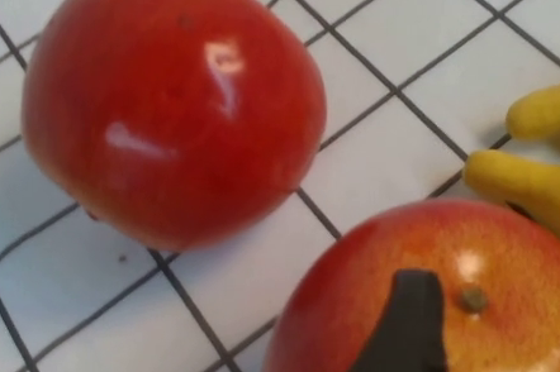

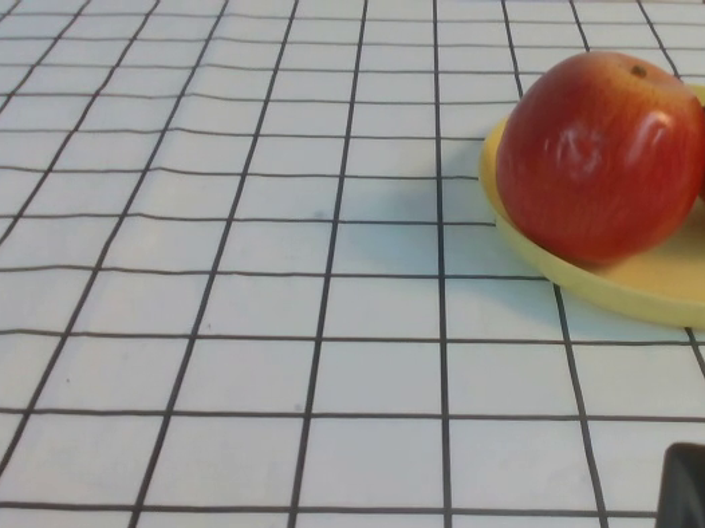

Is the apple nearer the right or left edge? Right
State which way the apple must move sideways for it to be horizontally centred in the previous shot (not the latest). Right
